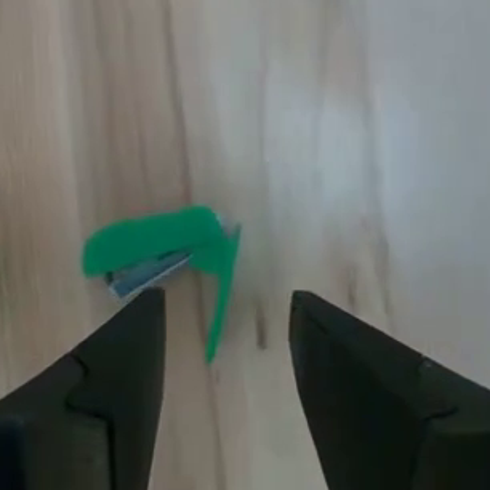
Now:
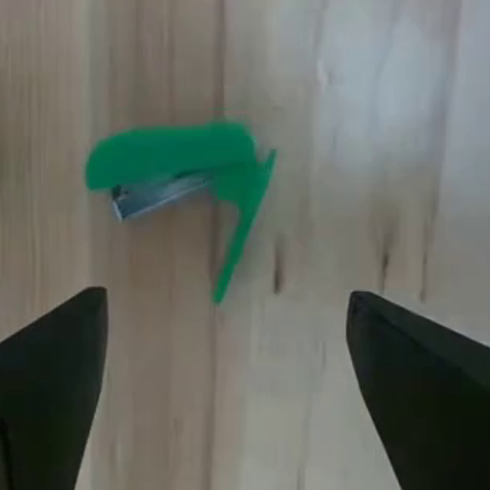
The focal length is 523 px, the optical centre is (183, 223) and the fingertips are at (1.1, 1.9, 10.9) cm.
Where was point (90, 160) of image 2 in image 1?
[85, 252]
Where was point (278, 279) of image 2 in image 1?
[261, 336]
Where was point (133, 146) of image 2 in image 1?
[121, 233]
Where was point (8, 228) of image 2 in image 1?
[17, 324]
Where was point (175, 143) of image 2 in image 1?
[154, 228]
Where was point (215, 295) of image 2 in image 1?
[207, 356]
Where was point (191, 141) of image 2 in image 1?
[167, 225]
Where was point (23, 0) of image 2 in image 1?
[15, 130]
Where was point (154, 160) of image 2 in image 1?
[140, 243]
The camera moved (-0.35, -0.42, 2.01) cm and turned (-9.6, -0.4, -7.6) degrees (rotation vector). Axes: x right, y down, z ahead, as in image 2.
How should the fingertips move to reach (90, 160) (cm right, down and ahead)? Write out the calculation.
Same point in image 1: (85, 252)
Lens distortion: small
Without the rotation = (85, 252) rotated by (9.6, 0.4, 7.6) degrees = (91, 151)
Parallax in y = 151 - 160 = -9 px, too small to triangulate
Depth by eye ≈ 11.7 cm
Right of the camera = (x - centre x) · depth / focal length = (90 - 183) · 11.7 / 523 = -2.1 cm
Down from the camera = (y - centre y) · depth / focal length = (160 - 223) · 11.7 / 523 = -1.4 cm
From the fingertips = (right, down, depth) - fingertips = (-2.1, -1.4, 11.7) - (1.1, 1.9, 10.9) = (-3.2, -3.3, 0.8) cm
Between the fingers? no
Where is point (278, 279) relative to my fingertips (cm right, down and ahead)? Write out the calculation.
Same point in image 1: (261, 336)
Lens distortion: small
Without the rotation = (261, 336) rotated by (9.6, 0.4, 7.6) degrees = (253, 256)
Parallax in x = 253 - 278 = -25 px
Pixels from centre = 253 - 183 = 70 px
Depth = (focal length · move right - pixels from centre · move ahead) / parallax = (523 · (-0.35) - 70 · 2.01) / (-25) = (-183.05 - 140.7) / (-25) = -323.75 / (-25) = 12.9 cm
Right of the camera = (x - centre x) · depth / focal length = (278 - 183) · 12.9 / 523 = 2.3 cm
Down from the camera = (y - centre y) · depth / focal length = (279 - 223) · 12.9 / 523 = 1.4 cm
From the fingertips = (right, down, depth) - fingertips = (2.3, 1.4, 12.9) - (1.1, 1.9, 10.9) = (1.2, -0.5, 2.0) cm
Between the fingers? no
